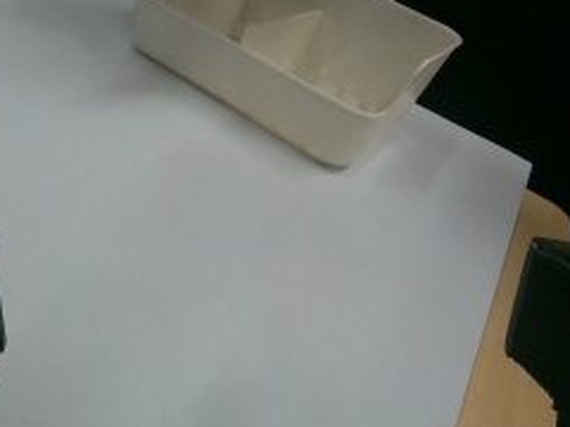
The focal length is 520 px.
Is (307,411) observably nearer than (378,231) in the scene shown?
Yes

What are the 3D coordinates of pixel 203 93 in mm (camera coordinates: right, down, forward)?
(-66, -95, 407)

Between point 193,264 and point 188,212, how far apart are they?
0.04 meters

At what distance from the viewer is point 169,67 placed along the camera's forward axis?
16.18 inches

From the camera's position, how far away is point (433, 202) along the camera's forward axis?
0.41 m

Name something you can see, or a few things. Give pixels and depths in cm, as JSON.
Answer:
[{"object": "bin", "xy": [298, 58], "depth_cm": 47.9}]

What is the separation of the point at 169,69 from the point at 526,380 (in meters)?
0.33

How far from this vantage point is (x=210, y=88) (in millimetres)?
401

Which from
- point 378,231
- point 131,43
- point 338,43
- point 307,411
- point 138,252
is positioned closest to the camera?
point 307,411

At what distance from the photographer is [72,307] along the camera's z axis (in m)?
0.21

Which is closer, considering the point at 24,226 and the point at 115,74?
the point at 24,226

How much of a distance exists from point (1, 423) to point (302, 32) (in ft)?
1.27

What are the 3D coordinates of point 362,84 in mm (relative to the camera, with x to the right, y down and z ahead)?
(66, -114, 477)

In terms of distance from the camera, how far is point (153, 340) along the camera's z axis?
0.22 meters

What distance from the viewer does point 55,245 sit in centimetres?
23.7

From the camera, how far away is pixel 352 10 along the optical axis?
459 millimetres

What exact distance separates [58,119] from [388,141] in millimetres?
274

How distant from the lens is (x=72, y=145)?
0.30m
